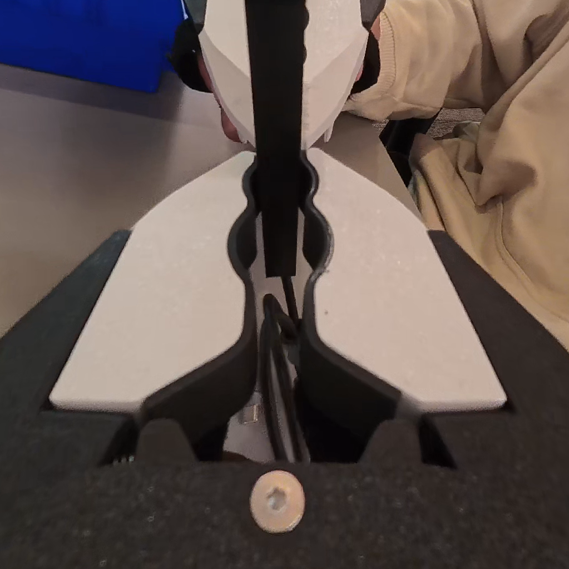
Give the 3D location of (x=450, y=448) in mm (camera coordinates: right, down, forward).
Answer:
(21, 19, 64)

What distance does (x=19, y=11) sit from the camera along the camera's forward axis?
23.4 centimetres

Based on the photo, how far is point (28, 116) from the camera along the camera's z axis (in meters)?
0.262

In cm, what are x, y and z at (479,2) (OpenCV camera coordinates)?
(18.6, -27.0, 37.5)

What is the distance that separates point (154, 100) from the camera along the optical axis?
298mm

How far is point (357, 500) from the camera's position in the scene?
0.182 ft

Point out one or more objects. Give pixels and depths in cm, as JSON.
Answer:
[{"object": "black hub", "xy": [273, 95], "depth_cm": 8.5}]

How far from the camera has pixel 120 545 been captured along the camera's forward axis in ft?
0.172

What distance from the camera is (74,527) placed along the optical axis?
5.4cm

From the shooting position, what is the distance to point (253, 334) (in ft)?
0.253

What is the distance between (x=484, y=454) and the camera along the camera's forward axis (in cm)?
6.3
